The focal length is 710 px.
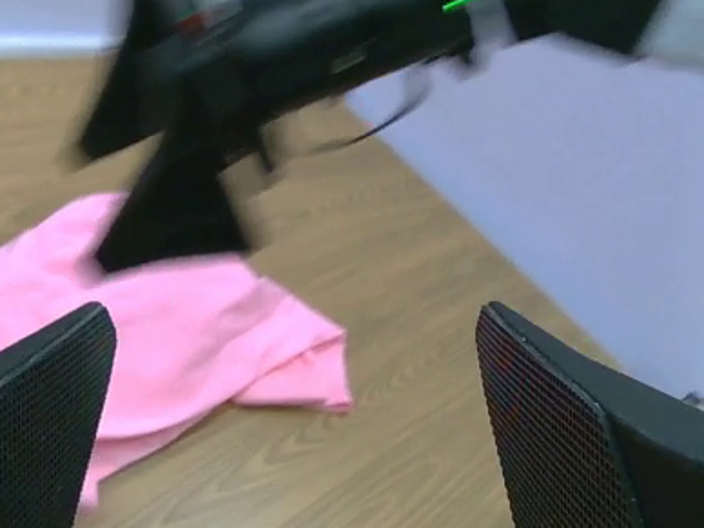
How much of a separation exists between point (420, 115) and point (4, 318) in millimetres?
650

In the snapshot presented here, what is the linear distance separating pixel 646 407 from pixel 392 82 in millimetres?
951

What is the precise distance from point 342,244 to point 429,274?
110 mm

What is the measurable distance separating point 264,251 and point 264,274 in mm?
34

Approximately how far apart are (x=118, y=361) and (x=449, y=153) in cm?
58.9

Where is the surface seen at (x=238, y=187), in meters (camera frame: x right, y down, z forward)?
(-0.048, -0.032, 0.299)

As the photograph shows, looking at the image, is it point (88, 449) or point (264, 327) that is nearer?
point (88, 449)

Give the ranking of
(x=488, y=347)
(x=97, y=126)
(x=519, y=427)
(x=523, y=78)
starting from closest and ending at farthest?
(x=519, y=427)
(x=488, y=347)
(x=97, y=126)
(x=523, y=78)

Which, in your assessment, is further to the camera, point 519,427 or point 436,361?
point 436,361

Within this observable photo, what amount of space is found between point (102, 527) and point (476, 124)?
688 mm

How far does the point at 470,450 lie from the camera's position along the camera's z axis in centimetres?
63.4

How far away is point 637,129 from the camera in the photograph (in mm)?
809

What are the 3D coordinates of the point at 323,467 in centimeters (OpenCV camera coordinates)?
(-2.2, 15.4, 54.7)

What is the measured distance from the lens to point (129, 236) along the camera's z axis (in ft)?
1.00

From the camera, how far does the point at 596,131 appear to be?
840 millimetres

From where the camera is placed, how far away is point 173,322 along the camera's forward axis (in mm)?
573

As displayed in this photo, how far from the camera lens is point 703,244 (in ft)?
2.60

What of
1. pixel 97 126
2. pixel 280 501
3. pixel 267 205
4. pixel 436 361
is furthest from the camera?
pixel 267 205

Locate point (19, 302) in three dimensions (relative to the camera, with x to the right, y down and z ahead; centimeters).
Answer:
(-24.6, 2.8, 51.4)

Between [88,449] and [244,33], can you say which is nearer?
[88,449]

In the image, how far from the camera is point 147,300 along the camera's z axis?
22.59 inches

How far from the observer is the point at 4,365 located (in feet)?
0.35

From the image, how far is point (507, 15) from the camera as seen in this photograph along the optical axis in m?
0.29
